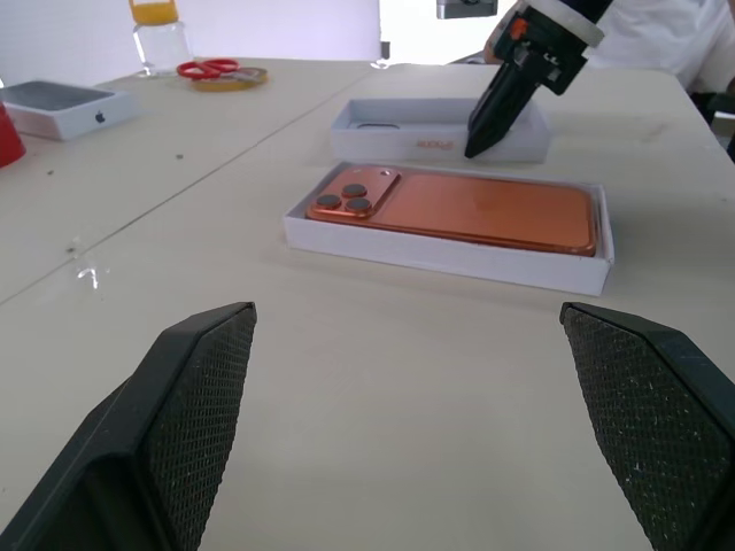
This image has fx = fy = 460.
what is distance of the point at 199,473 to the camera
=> The point at 199,473 lies at roughly 70 millimeters from the camera.
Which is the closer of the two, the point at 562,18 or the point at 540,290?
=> Looking at the point at 562,18 and the point at 540,290, the camera sits closer to the point at 540,290.
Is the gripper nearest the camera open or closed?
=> Open
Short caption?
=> Orange phone in a white box
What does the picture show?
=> A gripper's two dark jaws face a pale table holding an orange phone in an open white box, with another white box part, a second dark gripper, red-handled scissors and a clear bottle with a yellow cap beyond.
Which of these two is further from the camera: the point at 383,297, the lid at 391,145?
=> Out of the point at 383,297 and the lid at 391,145, the one further from the camera is the lid at 391,145.
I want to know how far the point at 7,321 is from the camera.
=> The estimated depth of the point at 7,321 from the camera is 232 millimeters.
